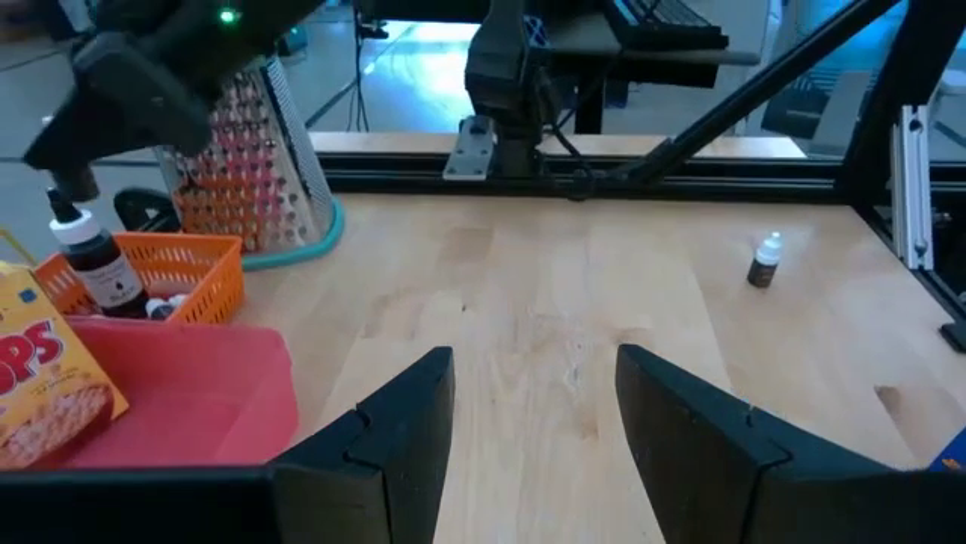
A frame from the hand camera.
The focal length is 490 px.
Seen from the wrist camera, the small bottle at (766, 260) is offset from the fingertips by 8.6 inches to the right.
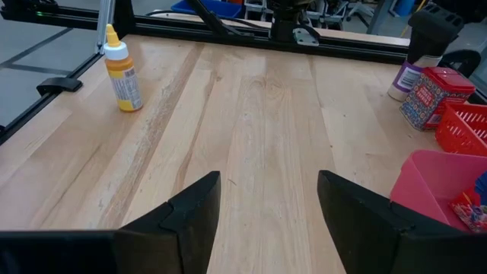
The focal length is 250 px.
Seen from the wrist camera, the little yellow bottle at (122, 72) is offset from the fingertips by 6.8 inches to the left.
